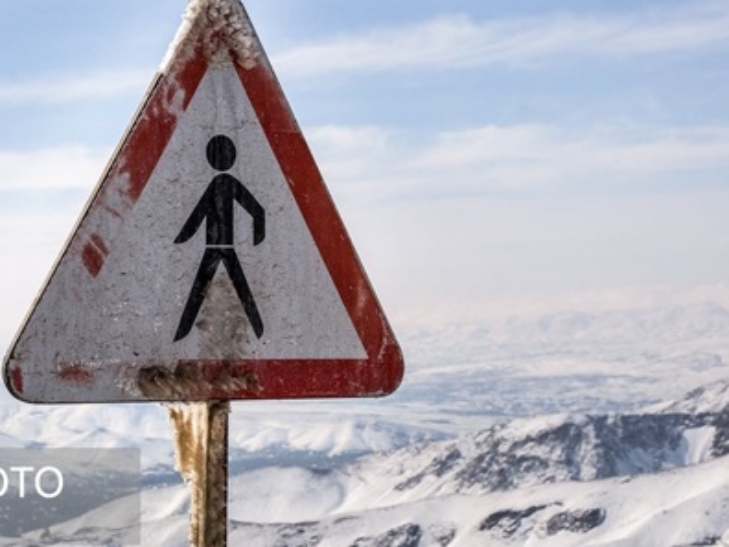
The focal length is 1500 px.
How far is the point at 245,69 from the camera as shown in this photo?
4219 mm

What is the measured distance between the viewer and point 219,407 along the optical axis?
4210mm

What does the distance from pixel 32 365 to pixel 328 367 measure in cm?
84

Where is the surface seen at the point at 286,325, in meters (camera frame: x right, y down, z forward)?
(-0.22, 0.15, 4.21)

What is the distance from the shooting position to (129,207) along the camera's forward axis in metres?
4.02

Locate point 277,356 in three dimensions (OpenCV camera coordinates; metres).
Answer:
(-0.25, 0.23, 4.20)

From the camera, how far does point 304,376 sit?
4.24 meters

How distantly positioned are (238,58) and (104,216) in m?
0.61

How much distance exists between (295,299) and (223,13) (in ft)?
2.72

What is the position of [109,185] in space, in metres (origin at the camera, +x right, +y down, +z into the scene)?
(-0.69, -0.24, 4.00)

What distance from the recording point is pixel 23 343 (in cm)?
394

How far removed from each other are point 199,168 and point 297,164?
28cm

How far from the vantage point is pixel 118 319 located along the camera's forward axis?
402 centimetres

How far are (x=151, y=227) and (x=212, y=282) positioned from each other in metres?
0.23

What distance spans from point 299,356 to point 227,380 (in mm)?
226

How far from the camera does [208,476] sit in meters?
4.20

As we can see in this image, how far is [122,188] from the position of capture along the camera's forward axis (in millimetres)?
4012

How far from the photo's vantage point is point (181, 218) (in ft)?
13.4
